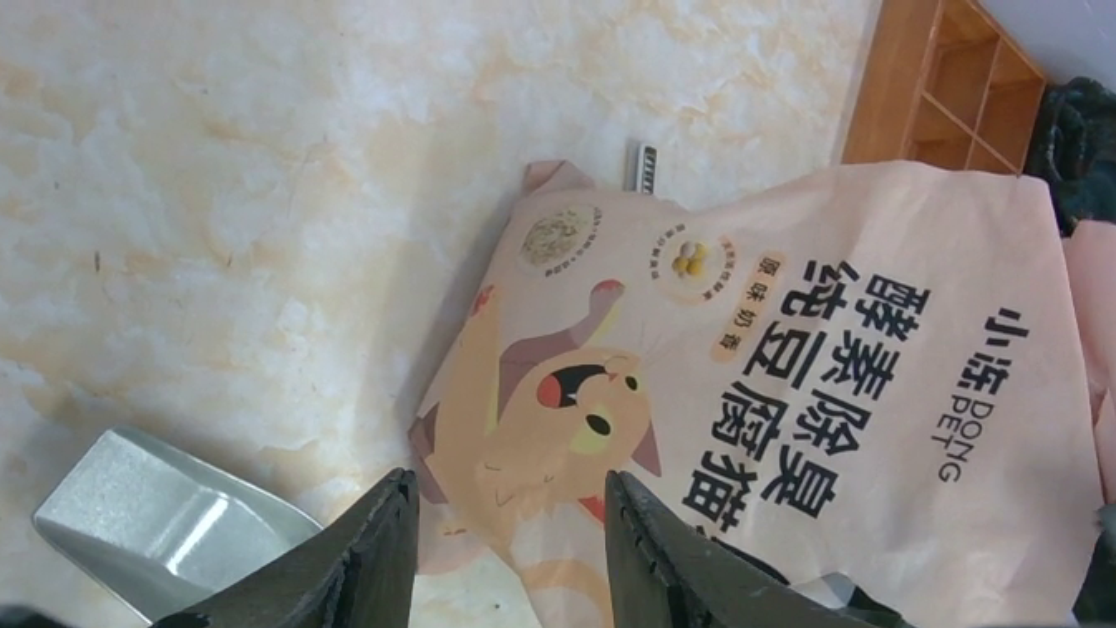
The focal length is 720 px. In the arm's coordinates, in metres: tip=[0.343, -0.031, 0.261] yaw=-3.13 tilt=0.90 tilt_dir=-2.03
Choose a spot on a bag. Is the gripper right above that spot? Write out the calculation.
Bag: pixel (848, 429)
Spot straight below the gripper: (266, 393)
Offset right in the image ≈ 0.158 m
Offset up in the image ≈ -0.002 m
Image right, in the arm's axes = (cos(yaw), sin(yaw)) = (cos(-3.13), sin(-3.13)) = (-1.000, -0.012)
Image up, in the arm's axes = (-sin(yaw), cos(yaw)) = (0.012, -1.000)
Move = offset right × image right + offset up × image up = 0.158 × (-1.000, -0.012) + (-0.002) × (0.012, -1.000) = (-0.158, 0.000) m
Goal = tip + move = (0.343, -0.031) + (-0.158, 0.000) = (0.185, -0.031) m
Length of the move = √((-0.158)² + 0.000²) = 0.158 m
Lined up (within 0.02 m)? 0.158 ≥ 0.02, so no
